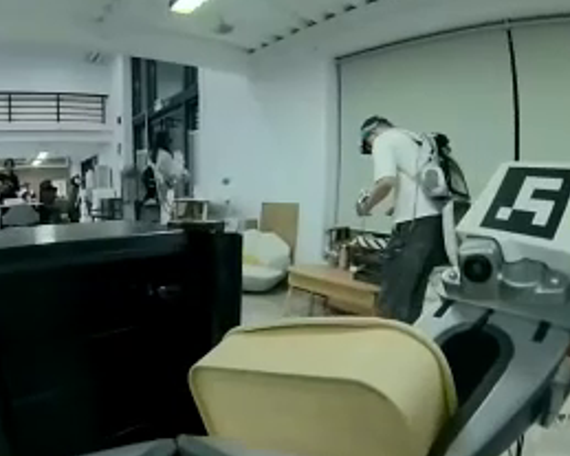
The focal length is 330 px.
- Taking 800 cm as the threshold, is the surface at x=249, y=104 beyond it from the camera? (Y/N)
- N
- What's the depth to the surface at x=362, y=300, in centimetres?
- 254.1 cm
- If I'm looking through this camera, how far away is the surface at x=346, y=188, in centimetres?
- 367.1 cm
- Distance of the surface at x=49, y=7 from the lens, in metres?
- 2.215 m
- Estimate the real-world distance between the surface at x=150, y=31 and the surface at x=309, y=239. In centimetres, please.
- 283.8 cm
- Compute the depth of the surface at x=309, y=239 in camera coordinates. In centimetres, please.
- 387.6 cm
